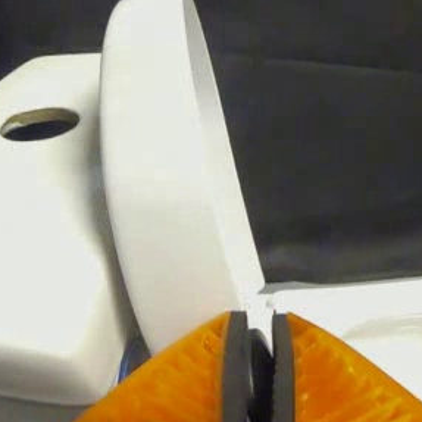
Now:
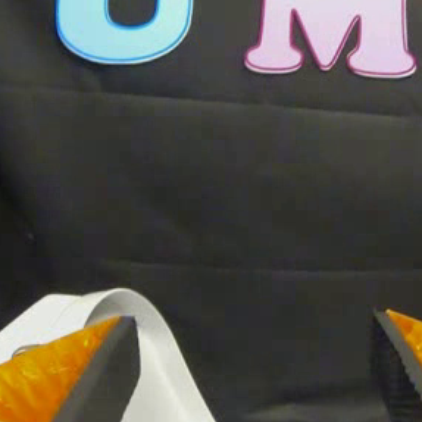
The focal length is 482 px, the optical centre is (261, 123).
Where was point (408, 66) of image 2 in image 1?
out of view
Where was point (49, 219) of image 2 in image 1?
out of view
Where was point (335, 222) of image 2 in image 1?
[352, 11]
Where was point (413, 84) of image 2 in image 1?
out of view
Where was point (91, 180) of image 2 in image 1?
out of view
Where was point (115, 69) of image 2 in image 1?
out of view
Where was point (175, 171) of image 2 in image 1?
out of view
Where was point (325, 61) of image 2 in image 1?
out of view
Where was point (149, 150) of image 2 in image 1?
out of view
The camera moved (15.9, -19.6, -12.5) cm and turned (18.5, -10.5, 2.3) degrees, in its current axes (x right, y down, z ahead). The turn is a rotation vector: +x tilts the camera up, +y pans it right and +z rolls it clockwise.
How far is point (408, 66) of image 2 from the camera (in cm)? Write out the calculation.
In image 1: out of view, so can't triangulate
Estimated depth ≈ 93.7 cm
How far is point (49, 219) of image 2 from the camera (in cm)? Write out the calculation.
In image 1: out of view, so can't triangulate
Estimated depth ≈ 90.0 cm
